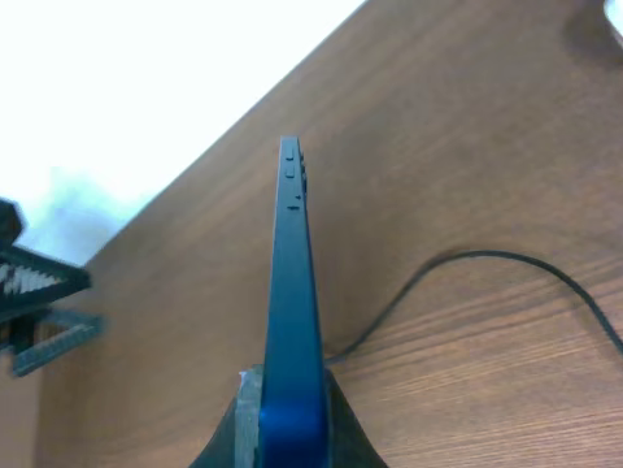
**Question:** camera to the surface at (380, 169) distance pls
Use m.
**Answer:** About 0.443 metres from the camera.

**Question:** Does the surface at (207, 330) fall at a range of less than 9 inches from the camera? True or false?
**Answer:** false

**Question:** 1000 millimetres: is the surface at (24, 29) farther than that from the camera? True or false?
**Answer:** false

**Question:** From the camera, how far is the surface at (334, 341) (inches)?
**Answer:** Around 16.9 inches.

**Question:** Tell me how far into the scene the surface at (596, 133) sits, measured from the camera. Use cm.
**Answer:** It's roughly 31.6 centimetres from the lens.

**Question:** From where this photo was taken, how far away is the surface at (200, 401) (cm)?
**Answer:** 54.8 centimetres, roughly.

